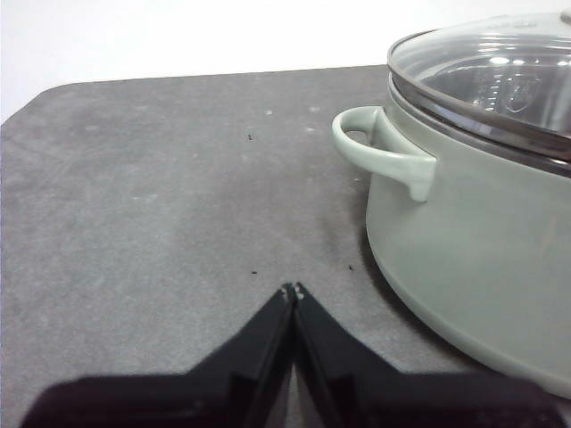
1. How far off is the pale sage-green steamer at 472,241 from whoever took this picture?
Looks like 18.9 centimeters.
2. How far is the point at 397,118 from me, looking through this camera?
Depth: 21.6 centimeters.
3. Distance between the pale sage-green steamer at 472,241 and the point at 260,342 please
My estimate is 13.5 centimeters.
4. What distance separates the point at 260,110 from the camera?
The depth is 58.5 centimeters.
5. Camera-wise, the point at 100,253 or the point at 345,98, which is closer?
I'd say the point at 100,253.
6. what depth is the point at 82,91 at
The point at 82,91 sits about 68.4 centimeters away.
7. Camera-to-point at 1,175 range?
Somewhere near 44.8 centimeters.
8. Find the real distance, not the image one, between the point at 100,253 and the point at 397,118.
~25.8 centimeters
